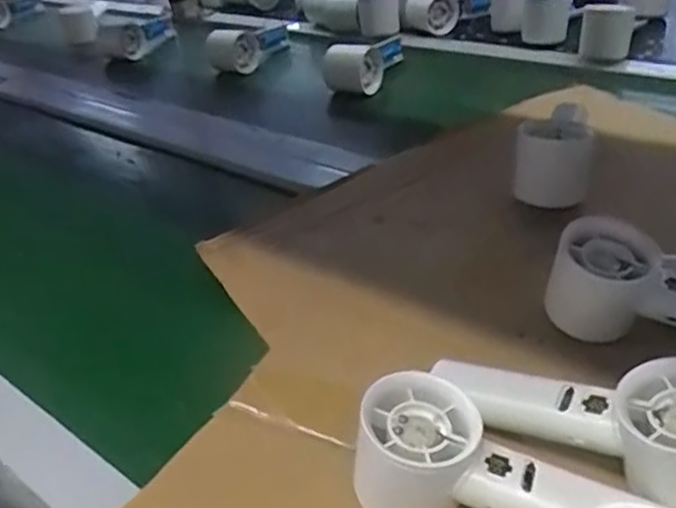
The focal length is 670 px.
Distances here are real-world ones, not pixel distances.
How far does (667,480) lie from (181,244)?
715mm

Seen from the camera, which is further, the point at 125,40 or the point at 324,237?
the point at 125,40

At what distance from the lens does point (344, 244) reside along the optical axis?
0.543m

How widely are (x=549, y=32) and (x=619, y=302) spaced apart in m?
0.636

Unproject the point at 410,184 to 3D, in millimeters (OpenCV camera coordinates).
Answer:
(65, -62, 598)

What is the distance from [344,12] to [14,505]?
999mm

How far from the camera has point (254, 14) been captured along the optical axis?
1.229 metres

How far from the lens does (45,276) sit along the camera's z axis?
968 millimetres

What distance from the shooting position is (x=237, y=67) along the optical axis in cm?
100.7

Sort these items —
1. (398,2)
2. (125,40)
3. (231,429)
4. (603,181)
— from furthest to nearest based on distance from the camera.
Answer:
(125,40), (398,2), (603,181), (231,429)

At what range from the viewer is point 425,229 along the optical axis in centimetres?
54.9

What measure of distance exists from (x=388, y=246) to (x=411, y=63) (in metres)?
0.494

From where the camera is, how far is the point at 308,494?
12.95 inches

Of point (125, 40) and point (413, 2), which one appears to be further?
point (125, 40)

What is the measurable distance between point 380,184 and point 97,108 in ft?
1.695

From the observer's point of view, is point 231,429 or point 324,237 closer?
point 231,429

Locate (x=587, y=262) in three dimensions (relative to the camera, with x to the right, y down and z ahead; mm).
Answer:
(147, 5, 392)

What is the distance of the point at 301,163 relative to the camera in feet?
2.501

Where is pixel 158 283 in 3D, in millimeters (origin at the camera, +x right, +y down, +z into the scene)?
(-251, 41, 929)

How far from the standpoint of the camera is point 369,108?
83.8 centimetres

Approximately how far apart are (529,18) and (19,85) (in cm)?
79.1

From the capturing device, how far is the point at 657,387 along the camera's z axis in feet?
1.062

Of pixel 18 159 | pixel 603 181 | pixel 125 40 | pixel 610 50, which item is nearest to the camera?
pixel 603 181
